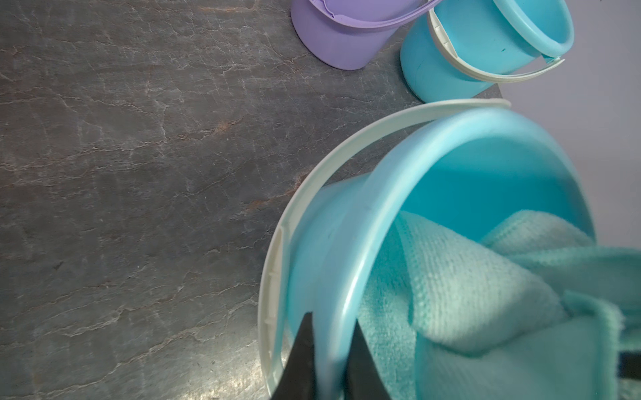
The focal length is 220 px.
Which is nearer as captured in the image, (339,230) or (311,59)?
(339,230)

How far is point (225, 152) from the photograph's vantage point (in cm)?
27.6

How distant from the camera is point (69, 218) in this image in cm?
20.7

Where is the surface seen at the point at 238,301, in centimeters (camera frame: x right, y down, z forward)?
(-9.1, 10.6, 24.4)

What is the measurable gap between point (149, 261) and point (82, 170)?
0.105 m

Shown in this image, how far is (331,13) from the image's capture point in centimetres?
28.1

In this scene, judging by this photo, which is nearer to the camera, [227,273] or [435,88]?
[227,273]

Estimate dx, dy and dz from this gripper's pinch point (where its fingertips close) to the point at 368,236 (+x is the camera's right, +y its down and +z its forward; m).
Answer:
(0.013, -0.040, -0.032)

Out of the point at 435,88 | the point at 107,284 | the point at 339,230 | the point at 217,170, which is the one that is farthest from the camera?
the point at 435,88

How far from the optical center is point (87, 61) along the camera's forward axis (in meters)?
0.242

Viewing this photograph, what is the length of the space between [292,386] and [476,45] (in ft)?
1.401

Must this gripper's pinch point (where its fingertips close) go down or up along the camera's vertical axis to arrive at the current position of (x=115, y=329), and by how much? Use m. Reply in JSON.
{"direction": "down", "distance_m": 0.061}

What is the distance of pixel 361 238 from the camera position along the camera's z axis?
6.3 centimetres

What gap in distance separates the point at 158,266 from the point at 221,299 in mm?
69

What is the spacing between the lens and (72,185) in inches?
8.39

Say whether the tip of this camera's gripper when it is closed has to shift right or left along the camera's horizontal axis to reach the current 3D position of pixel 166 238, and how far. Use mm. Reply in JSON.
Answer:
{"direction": "left", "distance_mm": 161}

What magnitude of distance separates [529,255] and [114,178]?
0.333 metres

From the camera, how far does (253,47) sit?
12.81 inches

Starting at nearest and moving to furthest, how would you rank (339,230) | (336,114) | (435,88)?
(339,230) < (336,114) < (435,88)

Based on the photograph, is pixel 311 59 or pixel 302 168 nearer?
pixel 302 168

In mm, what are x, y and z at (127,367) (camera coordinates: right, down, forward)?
(-173, 142, 199)

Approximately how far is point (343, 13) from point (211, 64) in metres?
0.181

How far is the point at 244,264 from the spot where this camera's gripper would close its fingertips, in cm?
18.3

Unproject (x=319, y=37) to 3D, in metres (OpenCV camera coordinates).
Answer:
(-0.004, -0.219, 0.328)

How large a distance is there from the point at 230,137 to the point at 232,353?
22.8 centimetres

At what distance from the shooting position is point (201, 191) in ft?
0.838

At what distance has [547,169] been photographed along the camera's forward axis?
11.4 centimetres
